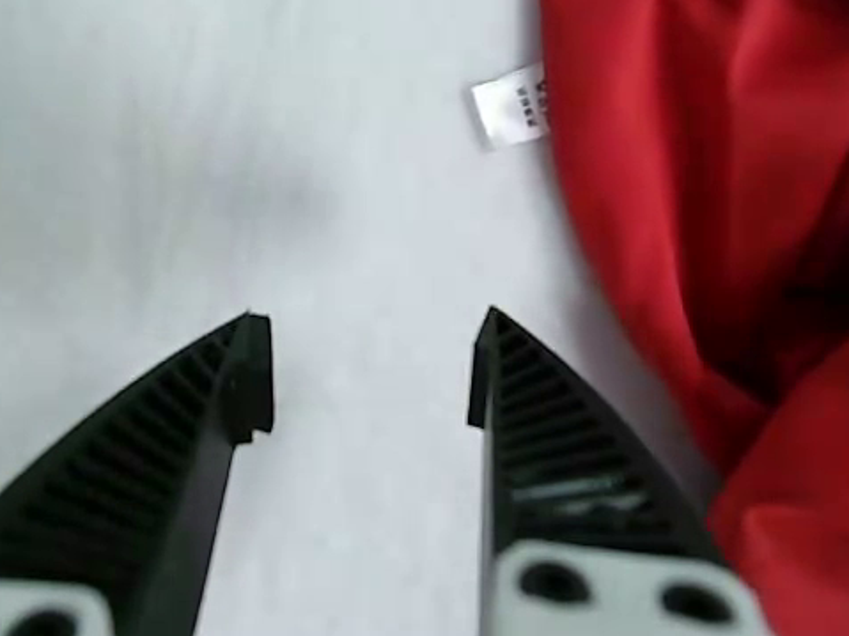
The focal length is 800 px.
Prompt: Planning a pinch grasp on the small white label: how wide is it in inches? Return JSON.
Response: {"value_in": 0.7}

Prompt: Estimate how far from the lens the small white label is. (in inches) Return JSON.
Response: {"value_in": 7.0}

